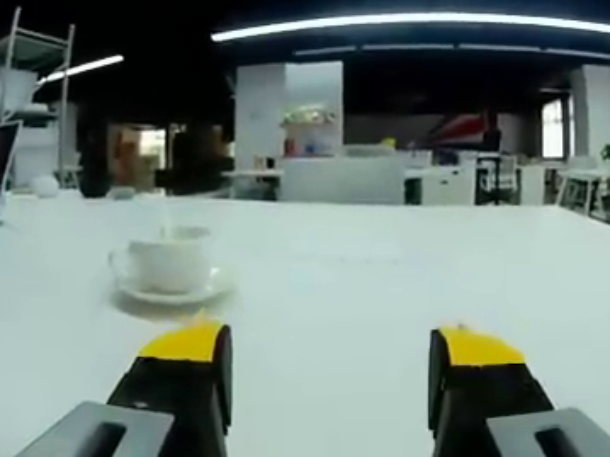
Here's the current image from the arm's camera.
Calculate the distance from pixel (194,318) to pixel (111,131). Report lengths in m. No need to be exact.
about 5.5 metres
please estimate depth for pixel (194,318)
Report lengths in m. No need to be exact.
about 0.3 metres
Can you see whether pixel (327,138) or the cup near (167,260) is farther from the camera?
pixel (327,138)
Quick one: depth of pixel (369,118) in m? No need to be exact.
about 5.0 metres
closest to cam between pixel (580,284) and pixel (97,141)?
pixel (580,284)
Quick one: depth of pixel (203,304) in m? No need to be exact.
about 0.4 metres
